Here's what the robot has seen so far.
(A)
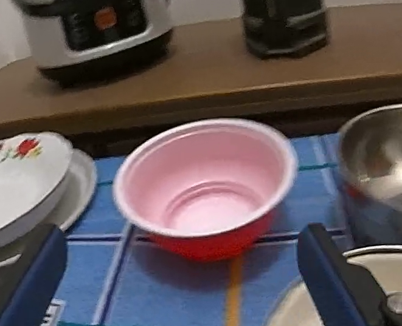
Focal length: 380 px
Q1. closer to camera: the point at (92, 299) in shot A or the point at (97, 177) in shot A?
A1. point at (92, 299) in shot A

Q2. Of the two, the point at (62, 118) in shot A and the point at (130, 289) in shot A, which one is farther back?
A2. point at (62, 118) in shot A

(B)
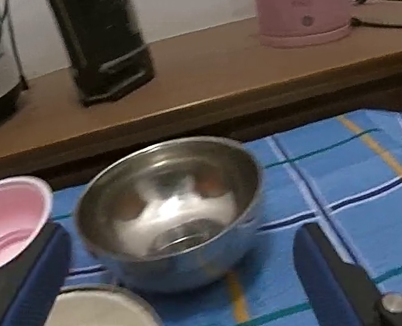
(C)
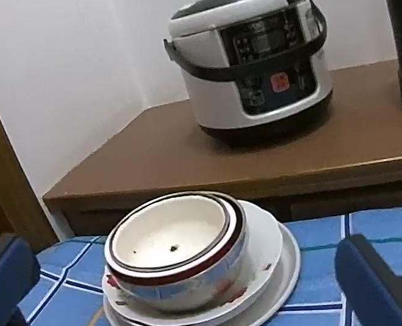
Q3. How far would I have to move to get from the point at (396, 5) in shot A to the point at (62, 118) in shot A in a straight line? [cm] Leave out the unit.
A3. 64.9

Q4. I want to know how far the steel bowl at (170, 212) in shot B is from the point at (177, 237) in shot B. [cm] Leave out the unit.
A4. 2.0

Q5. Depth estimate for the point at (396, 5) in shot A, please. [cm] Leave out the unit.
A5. 62.2

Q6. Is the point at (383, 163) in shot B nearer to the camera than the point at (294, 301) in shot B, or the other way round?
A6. point at (294, 301) in shot B

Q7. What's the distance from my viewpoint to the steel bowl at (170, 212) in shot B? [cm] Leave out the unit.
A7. 27.3

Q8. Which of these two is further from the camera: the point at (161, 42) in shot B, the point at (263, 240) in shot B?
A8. point at (161, 42) in shot B

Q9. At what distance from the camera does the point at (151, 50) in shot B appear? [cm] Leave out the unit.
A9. 66.8

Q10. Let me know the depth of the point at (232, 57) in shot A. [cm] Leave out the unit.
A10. 46.2

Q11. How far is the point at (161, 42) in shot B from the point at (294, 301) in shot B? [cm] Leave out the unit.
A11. 61.0

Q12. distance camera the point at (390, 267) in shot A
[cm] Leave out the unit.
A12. 16.1

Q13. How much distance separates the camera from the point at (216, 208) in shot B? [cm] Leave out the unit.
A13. 26.0

